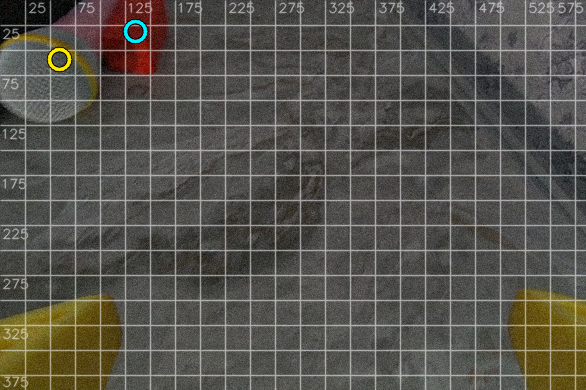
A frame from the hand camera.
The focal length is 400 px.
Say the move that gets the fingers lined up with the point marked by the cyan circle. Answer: You'd go 12 centimetres left and 4 centimetres up.
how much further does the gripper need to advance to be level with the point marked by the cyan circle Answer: 21 centimetres in the pointing direction.
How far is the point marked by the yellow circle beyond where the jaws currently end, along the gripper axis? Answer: Close to 16 centimetres.
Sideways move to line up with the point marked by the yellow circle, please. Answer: That's 14 centimetres left.
